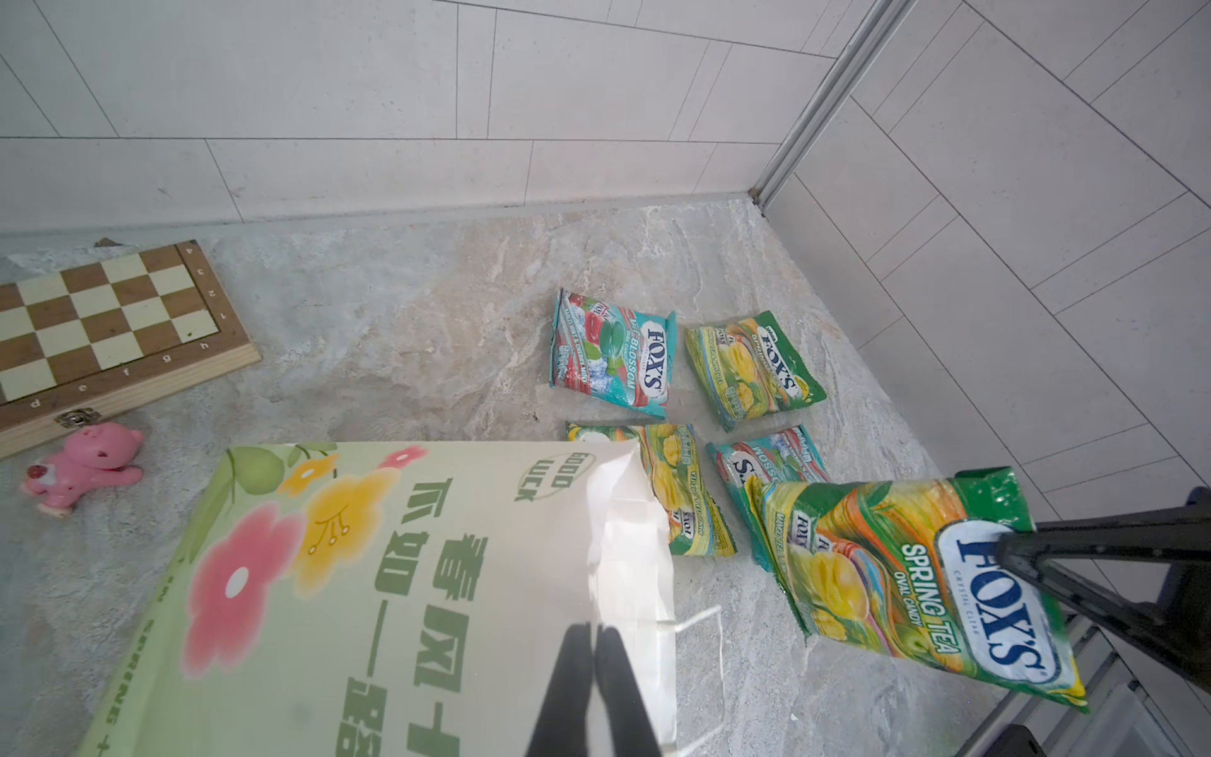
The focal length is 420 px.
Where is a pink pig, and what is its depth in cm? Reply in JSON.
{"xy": [94, 458], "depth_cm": 29.6}
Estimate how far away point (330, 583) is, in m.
0.15
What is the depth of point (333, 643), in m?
0.14
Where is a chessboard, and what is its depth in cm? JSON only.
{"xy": [123, 329], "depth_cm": 33.7}
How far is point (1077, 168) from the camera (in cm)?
48.7
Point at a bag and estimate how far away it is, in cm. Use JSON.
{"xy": [612, 345], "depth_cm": 48.5}
